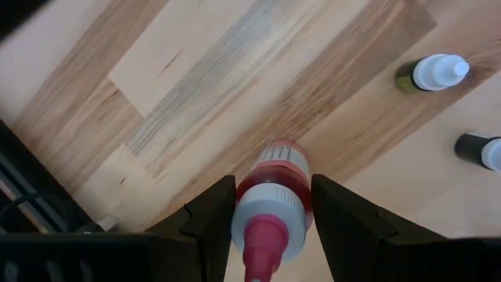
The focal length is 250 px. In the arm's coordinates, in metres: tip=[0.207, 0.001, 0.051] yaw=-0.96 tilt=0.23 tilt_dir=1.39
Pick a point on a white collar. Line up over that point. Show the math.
White collar: at (269, 201)
Where the gripper would land: (275, 187)
Gap right in the picture ~ 0.000 m
Gap up in the picture ~ 0.001 m
Picture right, in the arm's axes = (cos(yaw), sin(yaw)) = (cos(-0.96), sin(-0.96)) = (0.574, -0.819)
Picture up, in the arm's axes = (-sin(yaw), cos(yaw)) = (0.819, 0.574)
Move = gap right * picture right + gap up * picture up = 0.000 * (0.574, -0.819) + 0.001 * (0.819, 0.574) = (0.001, 0.001) m
Target = tip + move = (0.207, 0.001) + (0.001, 0.001) = (0.208, 0.002) m
Distance to move = sqrt(0.001**2 + 0.001**2) = 0.001 m
Already lined up (within 0.02 m)? 0.001 < 0.02, so yes
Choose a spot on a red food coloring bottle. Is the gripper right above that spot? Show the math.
Red food coloring bottle: at (272, 184)
Where the gripper would land: (275, 187)
Gap right in the picture ~ 0.000 m
Gap up in the picture ~ 0.005 m
Picture right, in the arm's axes = (cos(yaw), sin(yaw)) = (cos(-0.96), sin(-0.96)) = (0.574, -0.819)
Picture up, in the arm's axes = (-sin(yaw), cos(yaw)) = (0.819, 0.574)
Move = gap right * picture right + gap up * picture up = 0.000 * (0.574, -0.819) + 0.005 * (0.819, 0.574) = (0.004, 0.003) m
Target = tip + move = (0.207, 0.001) + (0.004, 0.003) = (0.211, 0.004) m
Distance to move = sqrt(0.004**2 + 0.003**2) = 0.005 m
Lined up (within 0.02 m)? 0.005 < 0.02, so yes
